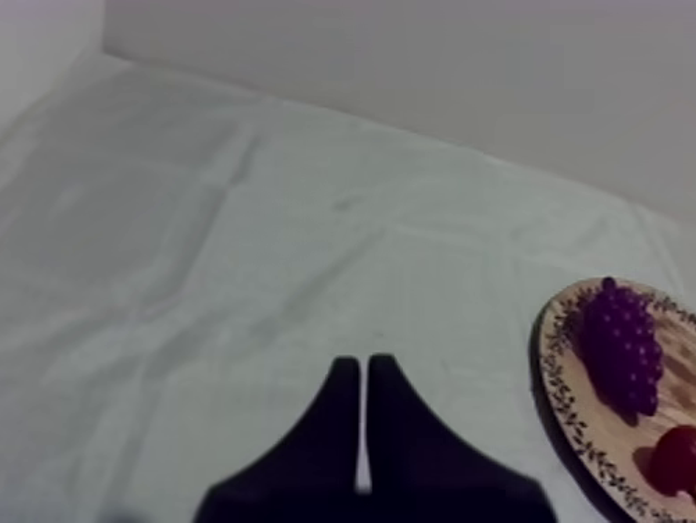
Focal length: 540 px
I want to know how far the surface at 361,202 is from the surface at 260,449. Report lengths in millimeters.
288 mm
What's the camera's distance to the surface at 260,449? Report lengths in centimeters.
30.1 cm
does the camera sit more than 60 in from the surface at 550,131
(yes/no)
no
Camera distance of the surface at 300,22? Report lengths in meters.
0.605 m
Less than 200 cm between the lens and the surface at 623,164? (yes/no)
yes
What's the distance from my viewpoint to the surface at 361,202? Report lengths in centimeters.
52.6 cm
